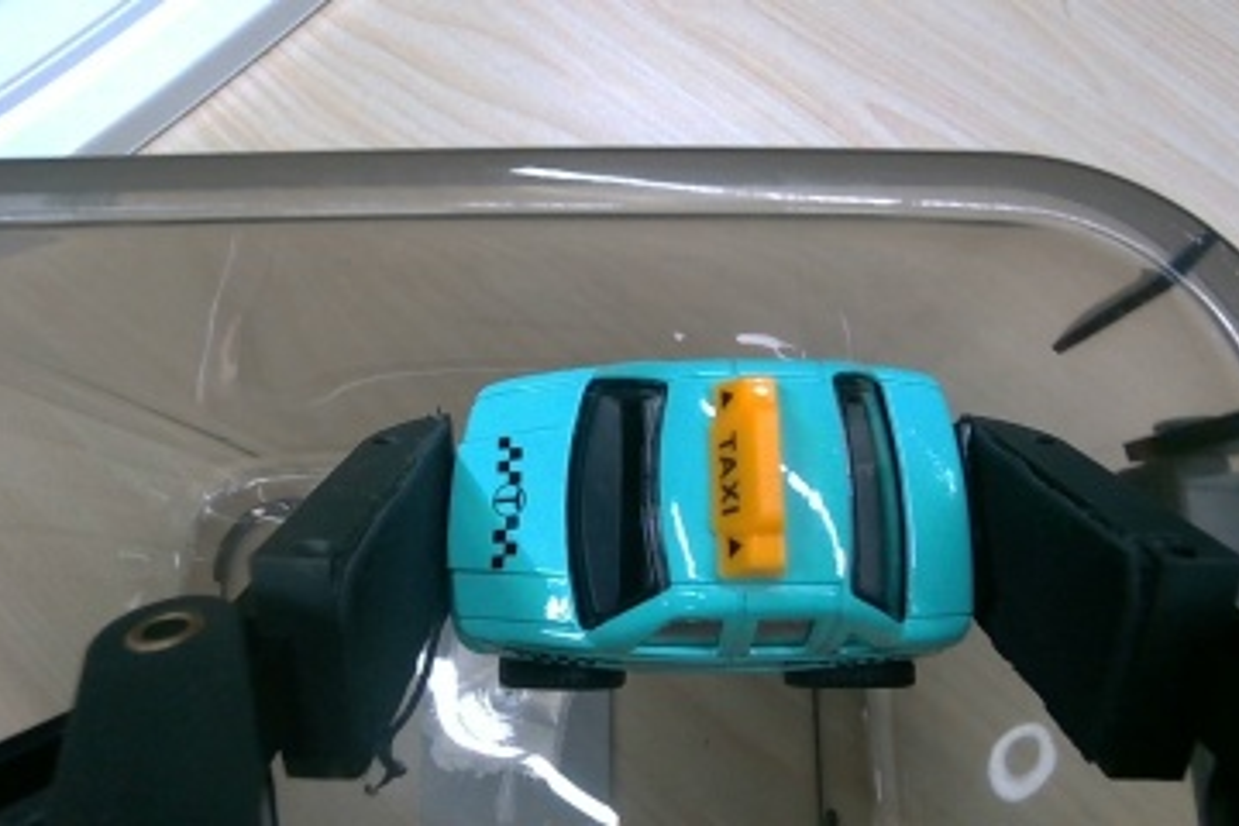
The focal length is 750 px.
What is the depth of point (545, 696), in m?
0.203
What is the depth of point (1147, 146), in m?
0.240
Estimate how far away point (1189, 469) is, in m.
0.098
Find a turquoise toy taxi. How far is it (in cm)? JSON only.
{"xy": [707, 511], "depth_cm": 8.0}
